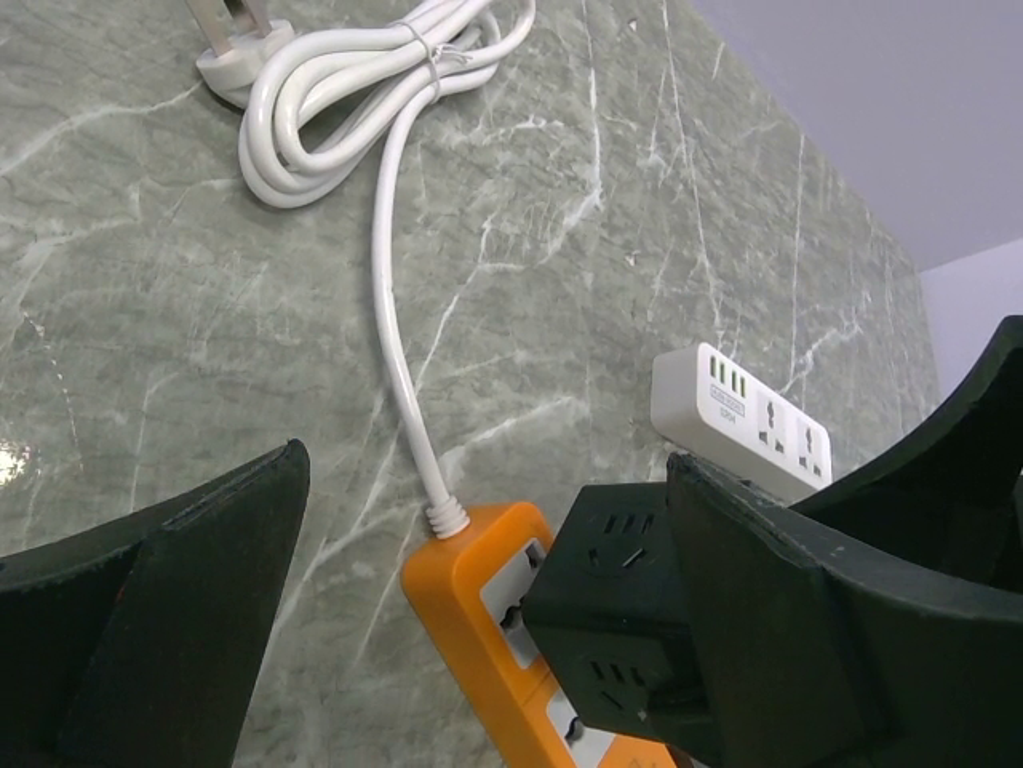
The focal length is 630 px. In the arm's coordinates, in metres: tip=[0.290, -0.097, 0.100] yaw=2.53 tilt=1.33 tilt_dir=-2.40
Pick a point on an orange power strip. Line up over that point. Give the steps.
Orange power strip: pixel (523, 711)
Where the gripper would land: (316, 509)
Offset right in the image: about 0.070 m
Offset up in the image: about -0.063 m
Image right, in the arm's axes = (cos(yaw), sin(yaw)) = (cos(2.53), sin(2.53)) = (-0.819, 0.574)
Image up, in the arm's axes = (-sin(yaw), cos(yaw)) = (-0.574, -0.819)
Move = offset right * image right + offset up * image up = 0.070 * (-0.819, 0.574) + (-0.063) * (-0.574, -0.819) = (-0.021, 0.092) m
Target = tip + move = (0.290, -0.097) + (-0.021, 0.092) = (0.269, -0.005) m
Distance to move = sqrt((-0.021)^2 + 0.092^2) = 0.094 m
Lined up before the move (within 0.02 m)? 0.094 >= 0.02, so no
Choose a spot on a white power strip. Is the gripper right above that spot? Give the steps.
White power strip: pixel (712, 407)
Where the gripper would land: (316, 509)
Offset right in the image: about 0.200 m
Offset up in the image: about 0.077 m
Image right, in the arm's axes = (cos(yaw), sin(yaw)) = (cos(2.53), sin(2.53)) = (-0.819, 0.574)
Image up, in the arm's axes = (-sin(yaw), cos(yaw)) = (-0.574, -0.819)
Move = offset right * image right + offset up * image up = 0.200 * (-0.819, 0.574) + 0.077 * (-0.574, -0.819) = (-0.208, 0.052) m
Target = tip + move = (0.290, -0.097) + (-0.208, 0.052) = (0.082, -0.045) m
Distance to move = sqrt((-0.208)^2 + 0.052^2) = 0.214 m
Lined up (within 0.02 m)? 0.214 >= 0.02, so no
